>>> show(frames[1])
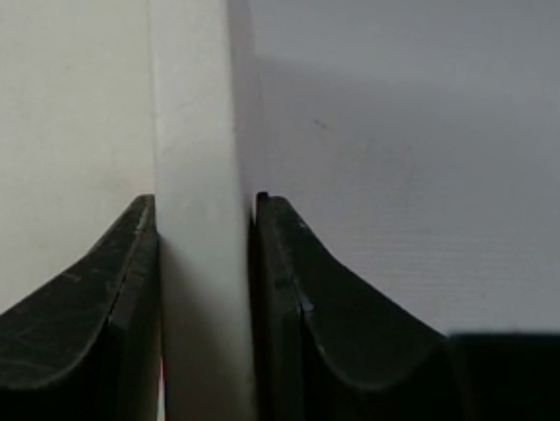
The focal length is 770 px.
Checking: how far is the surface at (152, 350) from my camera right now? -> Approximately 10.4 cm.
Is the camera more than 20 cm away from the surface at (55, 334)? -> Nope.
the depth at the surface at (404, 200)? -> Approximately 40.0 cm.
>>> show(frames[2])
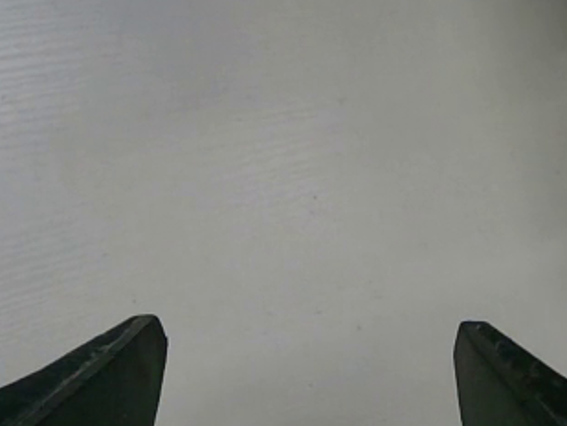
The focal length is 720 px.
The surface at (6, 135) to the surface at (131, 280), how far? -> Approximately 8.7 cm.
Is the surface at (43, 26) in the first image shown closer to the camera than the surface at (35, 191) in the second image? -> Yep.
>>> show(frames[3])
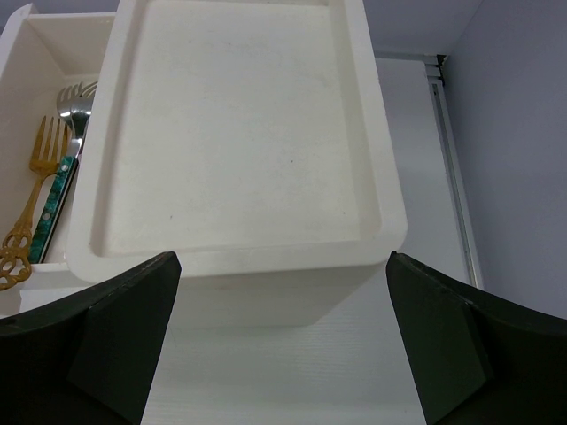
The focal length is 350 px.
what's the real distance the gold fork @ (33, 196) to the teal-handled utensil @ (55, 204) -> Approximately 2.1 cm.
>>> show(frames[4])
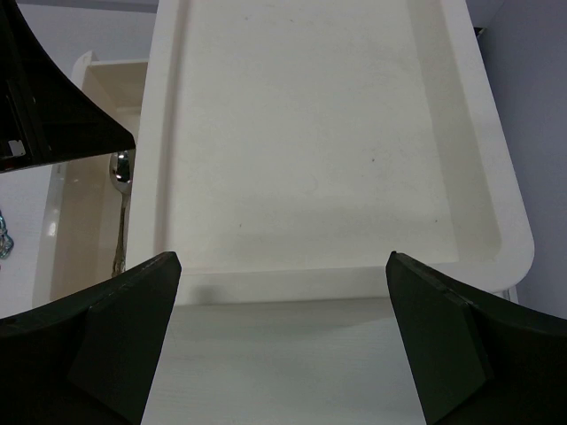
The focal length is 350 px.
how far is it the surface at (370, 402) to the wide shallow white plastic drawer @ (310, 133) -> Approximately 31.5 cm.
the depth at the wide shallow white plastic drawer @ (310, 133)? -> Approximately 21.4 cm.
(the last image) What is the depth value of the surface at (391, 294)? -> Approximately 14.2 cm.
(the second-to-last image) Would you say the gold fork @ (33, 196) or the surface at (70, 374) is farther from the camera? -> The gold fork @ (33, 196).
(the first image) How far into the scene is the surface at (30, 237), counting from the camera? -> Approximately 15.3 cm.
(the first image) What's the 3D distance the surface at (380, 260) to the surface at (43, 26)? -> Approximately 26.9 cm.
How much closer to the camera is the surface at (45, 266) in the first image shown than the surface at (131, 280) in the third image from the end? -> 20.0 cm.
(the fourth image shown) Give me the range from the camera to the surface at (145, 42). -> Approximately 54.1 cm.
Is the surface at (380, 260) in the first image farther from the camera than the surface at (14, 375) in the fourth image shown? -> Yep.
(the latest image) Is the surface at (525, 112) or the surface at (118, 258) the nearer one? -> The surface at (118, 258).
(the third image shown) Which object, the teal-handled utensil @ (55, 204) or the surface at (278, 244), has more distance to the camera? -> The teal-handled utensil @ (55, 204).
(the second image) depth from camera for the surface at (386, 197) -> Approximately 39.1 cm.
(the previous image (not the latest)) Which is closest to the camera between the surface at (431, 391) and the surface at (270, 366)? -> The surface at (431, 391).
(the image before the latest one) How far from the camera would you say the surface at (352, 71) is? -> Approximately 24.1 cm.
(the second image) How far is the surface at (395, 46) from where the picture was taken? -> Approximately 39.5 cm.
